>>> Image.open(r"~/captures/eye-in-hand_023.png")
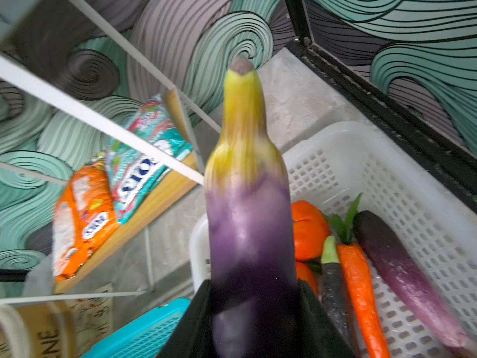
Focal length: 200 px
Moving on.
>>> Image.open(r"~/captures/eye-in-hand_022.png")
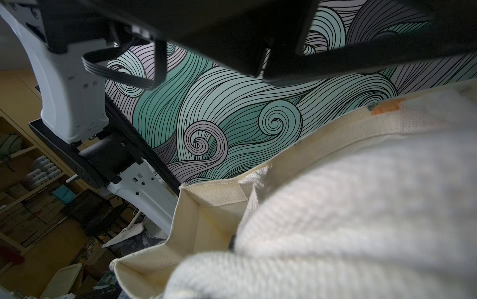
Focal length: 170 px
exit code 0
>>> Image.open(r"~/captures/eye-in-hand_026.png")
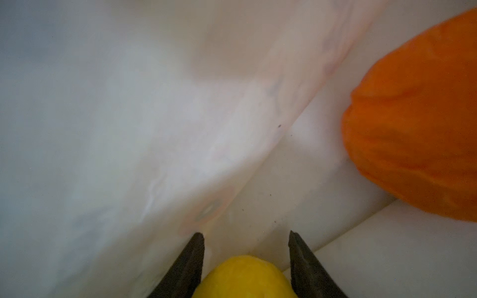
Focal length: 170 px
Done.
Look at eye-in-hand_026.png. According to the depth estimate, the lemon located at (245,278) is 0.07 metres from the camera.
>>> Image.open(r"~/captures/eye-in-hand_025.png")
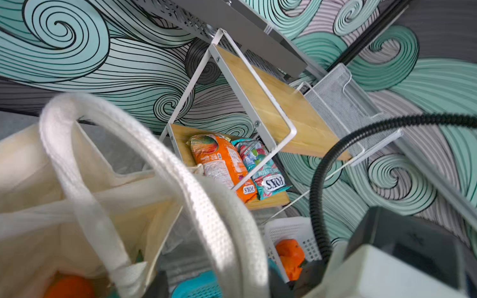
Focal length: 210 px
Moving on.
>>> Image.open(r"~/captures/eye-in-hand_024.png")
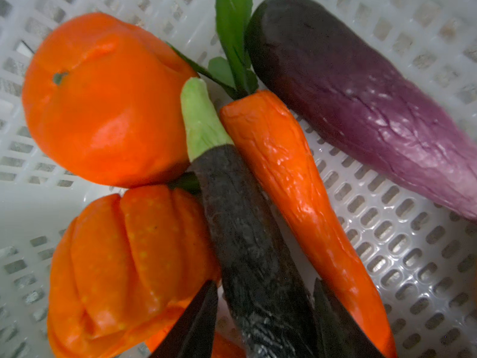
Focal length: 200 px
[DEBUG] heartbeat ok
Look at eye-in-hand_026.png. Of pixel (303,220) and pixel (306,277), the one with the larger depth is pixel (303,220).
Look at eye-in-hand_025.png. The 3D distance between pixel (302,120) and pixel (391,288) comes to 0.35 metres.
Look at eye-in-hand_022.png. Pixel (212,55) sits 0.07 metres from the camera.
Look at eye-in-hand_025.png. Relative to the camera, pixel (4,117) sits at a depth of 0.37 metres.
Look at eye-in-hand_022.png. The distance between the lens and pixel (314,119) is 0.55 metres.
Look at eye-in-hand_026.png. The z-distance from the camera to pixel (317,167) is 0.09 metres.
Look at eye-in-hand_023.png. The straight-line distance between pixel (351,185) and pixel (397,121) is 0.16 metres.
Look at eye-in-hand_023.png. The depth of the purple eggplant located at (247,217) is 0.07 metres.
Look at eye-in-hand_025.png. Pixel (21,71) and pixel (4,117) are 0.09 metres apart.
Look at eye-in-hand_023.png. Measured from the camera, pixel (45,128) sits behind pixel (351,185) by 0.23 metres.
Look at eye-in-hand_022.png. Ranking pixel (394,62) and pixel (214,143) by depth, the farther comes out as pixel (214,143).
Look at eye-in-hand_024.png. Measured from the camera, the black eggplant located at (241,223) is 0.08 metres away.
